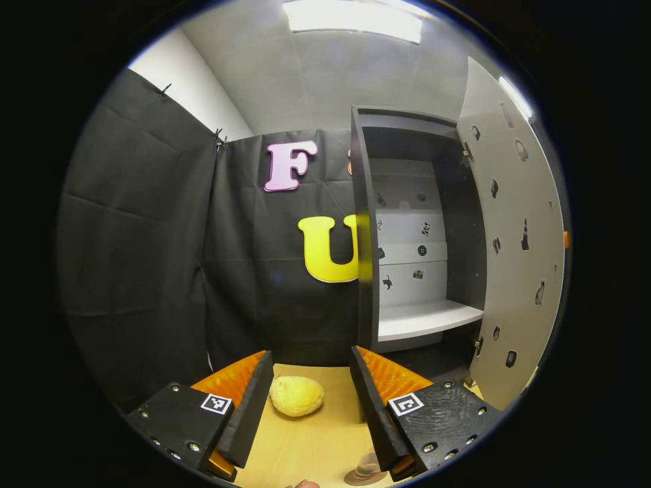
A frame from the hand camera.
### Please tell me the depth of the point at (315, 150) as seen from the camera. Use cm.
It's about 110.4 centimeters away.

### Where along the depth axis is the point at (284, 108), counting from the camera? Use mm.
It's 2256 millimeters away.

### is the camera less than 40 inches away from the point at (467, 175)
yep

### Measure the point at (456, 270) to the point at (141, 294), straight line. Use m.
My estimate is 1.245 meters.

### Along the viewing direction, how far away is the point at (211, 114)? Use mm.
Depth: 1613 millimeters.

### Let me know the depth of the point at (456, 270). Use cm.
Estimated at 68.8 centimeters.

